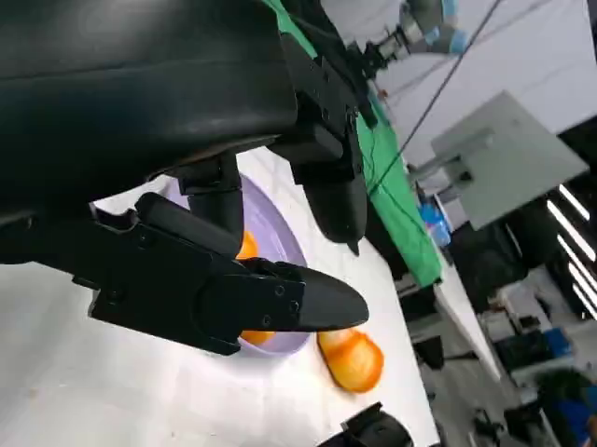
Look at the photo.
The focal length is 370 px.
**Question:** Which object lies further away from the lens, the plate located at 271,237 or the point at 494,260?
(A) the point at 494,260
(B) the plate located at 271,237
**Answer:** A

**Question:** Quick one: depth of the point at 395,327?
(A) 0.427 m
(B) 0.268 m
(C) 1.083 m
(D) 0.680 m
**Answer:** D

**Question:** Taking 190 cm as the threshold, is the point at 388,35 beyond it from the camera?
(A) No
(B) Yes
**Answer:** A

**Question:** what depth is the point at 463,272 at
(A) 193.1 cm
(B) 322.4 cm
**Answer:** A

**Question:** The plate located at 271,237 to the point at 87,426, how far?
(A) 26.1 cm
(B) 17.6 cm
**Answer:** A

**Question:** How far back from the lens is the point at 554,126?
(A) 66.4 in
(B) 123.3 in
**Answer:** A

